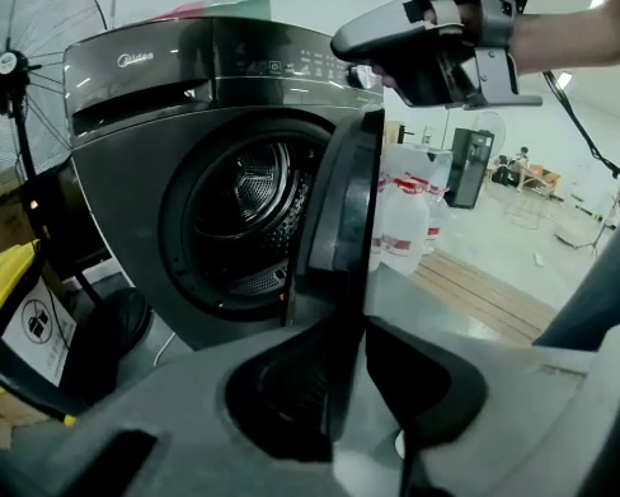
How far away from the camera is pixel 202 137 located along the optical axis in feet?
0.740

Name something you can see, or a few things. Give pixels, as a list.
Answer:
- door [343,224]

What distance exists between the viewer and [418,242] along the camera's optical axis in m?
0.874

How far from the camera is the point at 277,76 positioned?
0.224 metres

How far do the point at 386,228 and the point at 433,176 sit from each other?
0.757 m

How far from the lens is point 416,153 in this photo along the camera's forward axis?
1.138m

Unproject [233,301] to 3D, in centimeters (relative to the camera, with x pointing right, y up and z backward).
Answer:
(-17.1, -11.9, -41.9)

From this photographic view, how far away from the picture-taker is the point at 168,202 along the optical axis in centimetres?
25.0

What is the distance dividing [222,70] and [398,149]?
4.675ft

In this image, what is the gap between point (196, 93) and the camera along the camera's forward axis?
7.44 inches

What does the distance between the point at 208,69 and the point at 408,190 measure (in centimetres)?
84.2

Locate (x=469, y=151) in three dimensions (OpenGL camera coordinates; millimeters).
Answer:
(1858, 1123, -1606)

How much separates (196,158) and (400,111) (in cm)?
187.9

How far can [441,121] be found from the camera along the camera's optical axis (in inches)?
86.87

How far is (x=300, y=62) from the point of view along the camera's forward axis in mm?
226

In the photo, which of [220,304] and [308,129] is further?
[220,304]

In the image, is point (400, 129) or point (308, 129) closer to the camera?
point (308, 129)

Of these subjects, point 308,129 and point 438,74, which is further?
point 308,129
